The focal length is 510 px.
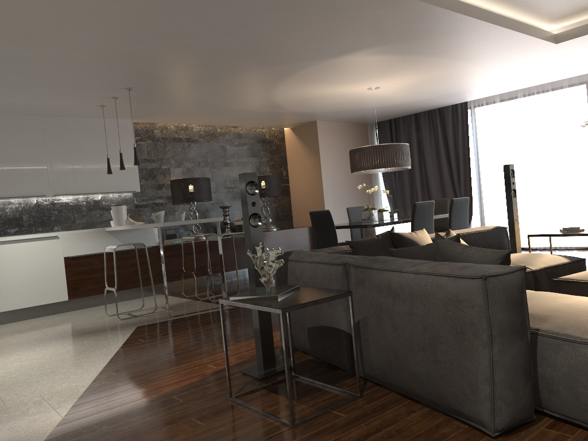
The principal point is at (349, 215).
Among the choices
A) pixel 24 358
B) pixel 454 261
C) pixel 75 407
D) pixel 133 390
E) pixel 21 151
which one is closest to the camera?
pixel 454 261

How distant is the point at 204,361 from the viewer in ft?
11.7

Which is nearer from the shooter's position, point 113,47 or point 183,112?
point 113,47

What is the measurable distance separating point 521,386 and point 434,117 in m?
7.34

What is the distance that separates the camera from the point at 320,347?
3.22 m

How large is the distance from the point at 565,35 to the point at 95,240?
19.9 feet

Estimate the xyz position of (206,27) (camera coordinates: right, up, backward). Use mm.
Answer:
(-1126, 1478, -3979)

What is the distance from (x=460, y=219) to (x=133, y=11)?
4228 mm

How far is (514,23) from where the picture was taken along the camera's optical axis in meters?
4.78

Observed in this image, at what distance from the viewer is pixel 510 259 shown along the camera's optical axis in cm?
244

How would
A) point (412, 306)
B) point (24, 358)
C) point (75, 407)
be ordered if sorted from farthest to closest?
point (24, 358)
point (75, 407)
point (412, 306)

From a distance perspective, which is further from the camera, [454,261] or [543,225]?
[543,225]

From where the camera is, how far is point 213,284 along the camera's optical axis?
758cm

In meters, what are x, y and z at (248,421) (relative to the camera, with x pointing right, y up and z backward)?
(-0.50, -1.01, -2.47)

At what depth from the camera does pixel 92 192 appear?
682 cm

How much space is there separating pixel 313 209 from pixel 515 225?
4463 mm

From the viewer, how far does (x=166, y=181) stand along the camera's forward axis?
7.86 m

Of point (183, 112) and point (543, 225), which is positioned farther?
point (543, 225)

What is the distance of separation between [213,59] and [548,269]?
352 cm

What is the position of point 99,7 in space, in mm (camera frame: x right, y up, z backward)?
(-1697, 1412, -3433)

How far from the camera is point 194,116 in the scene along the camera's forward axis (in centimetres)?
738

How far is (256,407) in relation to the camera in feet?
8.67

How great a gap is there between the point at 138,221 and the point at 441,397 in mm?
5768
